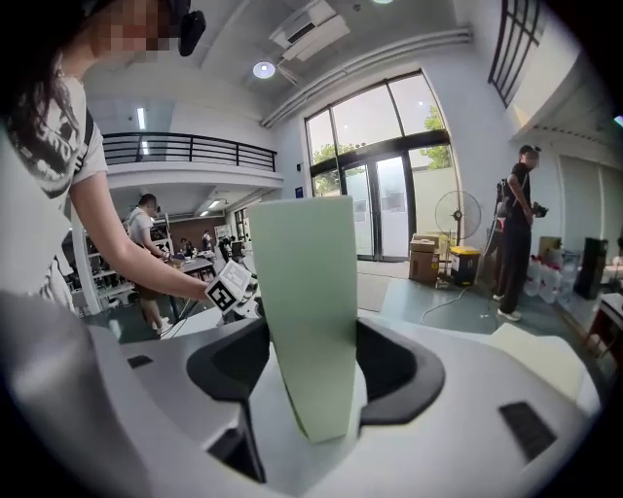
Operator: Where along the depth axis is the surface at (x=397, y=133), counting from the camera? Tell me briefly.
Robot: The surface at (x=397, y=133) lies at roughly 2.39 metres from the camera.
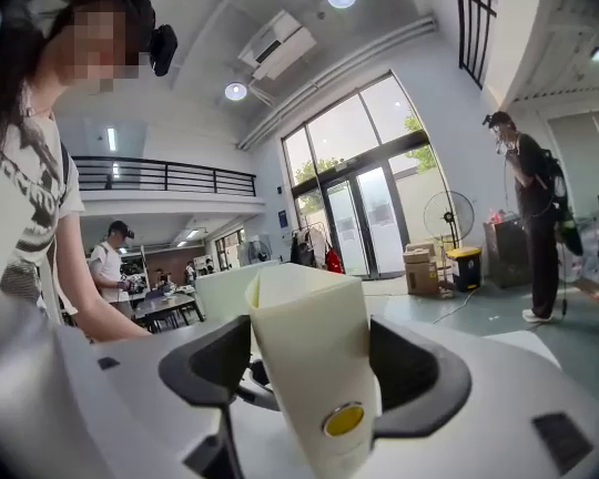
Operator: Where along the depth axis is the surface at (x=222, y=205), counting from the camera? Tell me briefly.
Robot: The surface at (x=222, y=205) lies at roughly 3.94 metres from the camera.
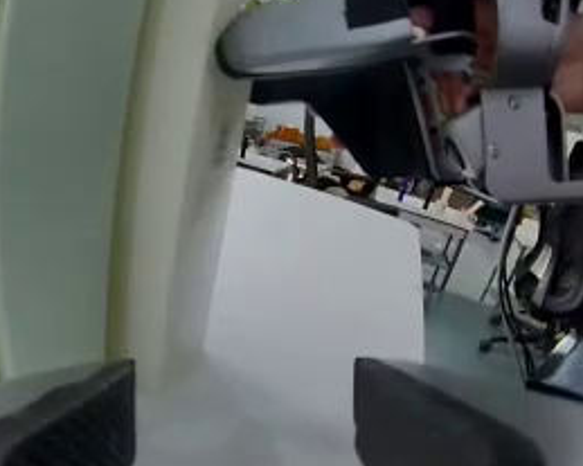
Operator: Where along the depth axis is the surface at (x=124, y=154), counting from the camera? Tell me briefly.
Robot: The surface at (x=124, y=154) lies at roughly 0.14 metres from the camera.
